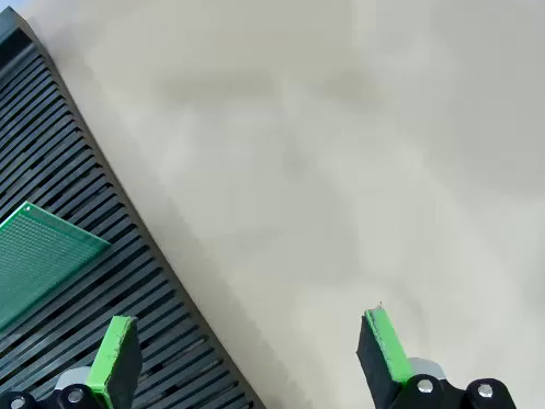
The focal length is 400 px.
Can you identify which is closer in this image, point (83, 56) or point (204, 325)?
point (204, 325)

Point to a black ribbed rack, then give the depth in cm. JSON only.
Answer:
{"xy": [33, 139], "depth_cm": 24.1}

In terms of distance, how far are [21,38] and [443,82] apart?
1.037 feet

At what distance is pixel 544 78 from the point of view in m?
0.254

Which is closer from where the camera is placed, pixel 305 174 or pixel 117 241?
pixel 117 241

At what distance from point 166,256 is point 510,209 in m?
0.235

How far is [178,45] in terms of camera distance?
0.271 meters

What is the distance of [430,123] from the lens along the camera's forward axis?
9.96 inches

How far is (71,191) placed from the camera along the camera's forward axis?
235 millimetres

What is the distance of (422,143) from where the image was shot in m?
0.251

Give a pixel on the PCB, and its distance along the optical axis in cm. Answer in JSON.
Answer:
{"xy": [13, 265], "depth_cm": 18.5}

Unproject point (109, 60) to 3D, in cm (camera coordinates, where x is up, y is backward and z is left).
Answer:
(11.0, -27.3, 12.3)

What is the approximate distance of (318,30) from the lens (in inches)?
10.51

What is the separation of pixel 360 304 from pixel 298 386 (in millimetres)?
65

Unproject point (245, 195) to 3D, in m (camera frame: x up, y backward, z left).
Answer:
(0.006, -0.252, 0.017)

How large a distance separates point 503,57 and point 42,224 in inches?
13.01

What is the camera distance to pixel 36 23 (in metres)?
0.285

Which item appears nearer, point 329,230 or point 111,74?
point 329,230

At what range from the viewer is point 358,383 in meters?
0.231
